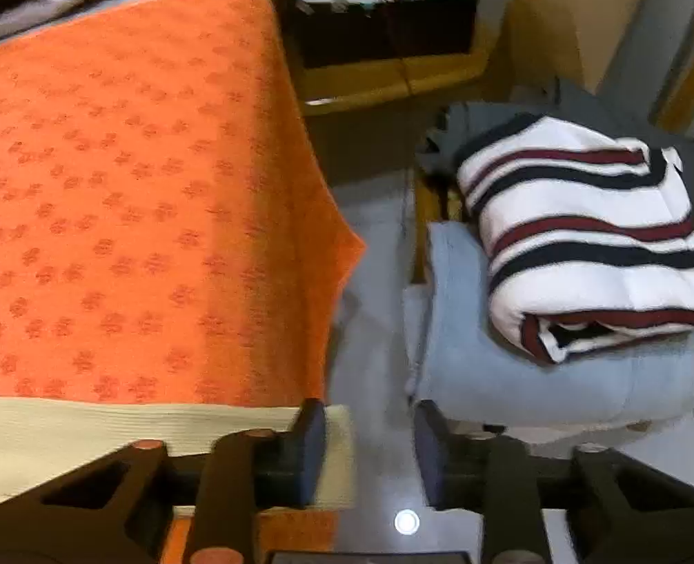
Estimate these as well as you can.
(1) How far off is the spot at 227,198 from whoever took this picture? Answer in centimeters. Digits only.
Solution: 24.5
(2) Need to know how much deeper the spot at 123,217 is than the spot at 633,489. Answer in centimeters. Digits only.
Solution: 16.7
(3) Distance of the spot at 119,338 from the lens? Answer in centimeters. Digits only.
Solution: 20.4
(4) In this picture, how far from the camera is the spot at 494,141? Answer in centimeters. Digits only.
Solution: 44.9
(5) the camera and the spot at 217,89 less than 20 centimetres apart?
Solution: No
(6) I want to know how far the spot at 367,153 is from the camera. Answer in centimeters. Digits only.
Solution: 115.6
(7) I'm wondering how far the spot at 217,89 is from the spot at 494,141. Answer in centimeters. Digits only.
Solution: 27.2
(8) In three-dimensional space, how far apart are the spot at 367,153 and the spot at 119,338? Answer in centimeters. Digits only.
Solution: 101.4
